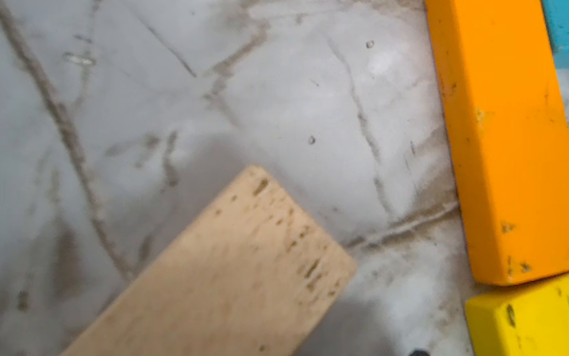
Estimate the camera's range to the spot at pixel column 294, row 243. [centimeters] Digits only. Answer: 8.9
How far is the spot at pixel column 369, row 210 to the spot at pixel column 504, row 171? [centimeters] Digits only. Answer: 3.3
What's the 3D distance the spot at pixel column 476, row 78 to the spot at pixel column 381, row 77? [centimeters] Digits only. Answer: 2.4
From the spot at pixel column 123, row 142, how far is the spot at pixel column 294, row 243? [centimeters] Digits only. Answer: 4.1
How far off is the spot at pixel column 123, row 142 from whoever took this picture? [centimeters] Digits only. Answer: 10.2
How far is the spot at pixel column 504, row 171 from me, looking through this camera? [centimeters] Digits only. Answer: 9.8
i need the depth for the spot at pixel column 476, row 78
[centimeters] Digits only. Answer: 10.0
